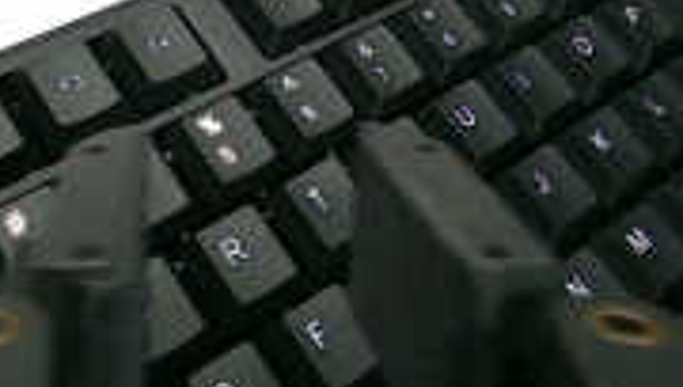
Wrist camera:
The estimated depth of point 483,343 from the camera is 8 cm.
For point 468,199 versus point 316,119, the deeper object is point 316,119.
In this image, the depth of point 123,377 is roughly 8 cm.
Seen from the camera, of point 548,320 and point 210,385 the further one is point 210,385.
